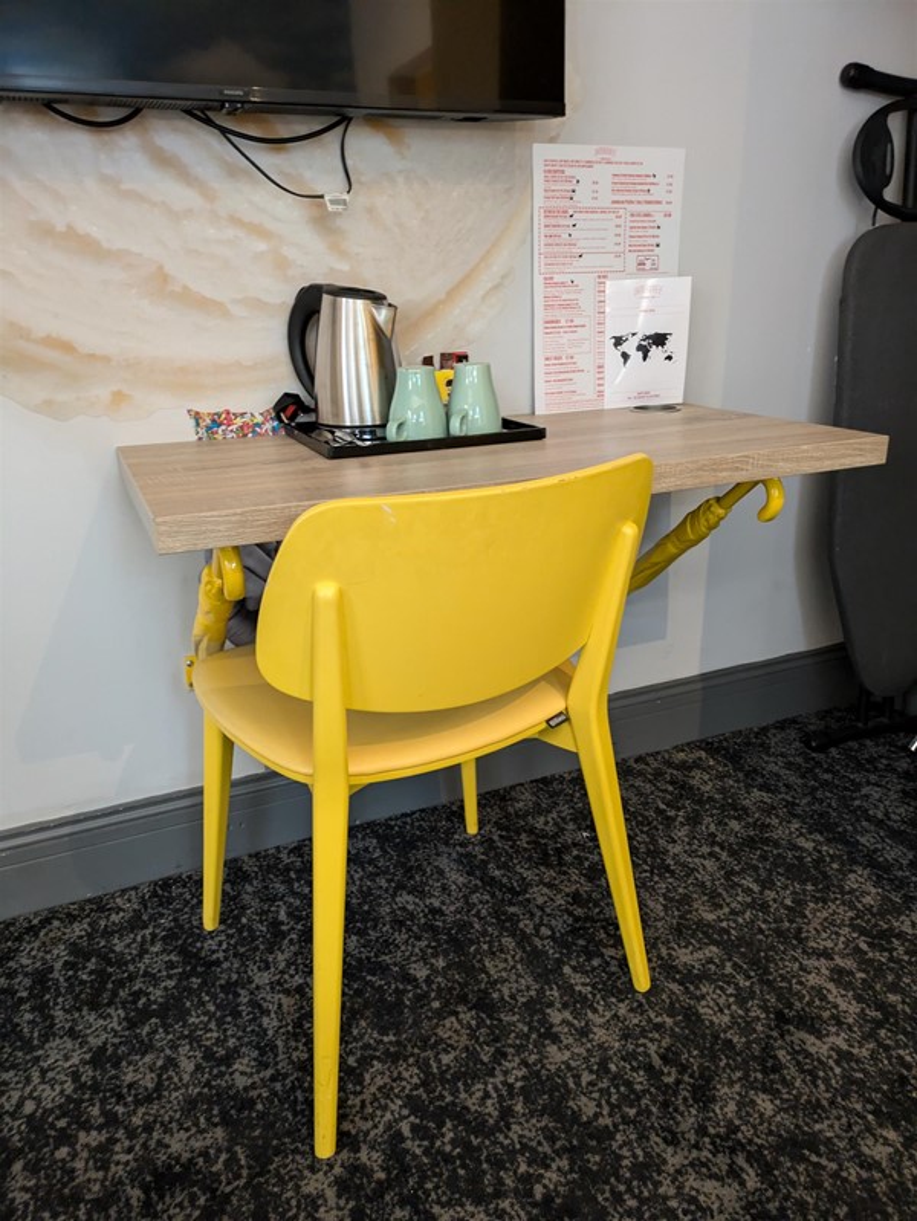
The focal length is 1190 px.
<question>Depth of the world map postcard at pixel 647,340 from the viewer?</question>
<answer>201.7 centimetres</answer>
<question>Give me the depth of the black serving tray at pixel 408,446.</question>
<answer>164.1 centimetres</answer>
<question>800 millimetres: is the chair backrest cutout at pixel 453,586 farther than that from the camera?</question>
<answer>yep</answer>
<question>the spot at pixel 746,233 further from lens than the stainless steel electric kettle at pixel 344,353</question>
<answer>yep</answer>
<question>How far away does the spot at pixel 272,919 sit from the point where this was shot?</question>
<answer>186.4 centimetres</answer>
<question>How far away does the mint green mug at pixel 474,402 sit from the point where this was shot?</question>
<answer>171.4 centimetres</answer>
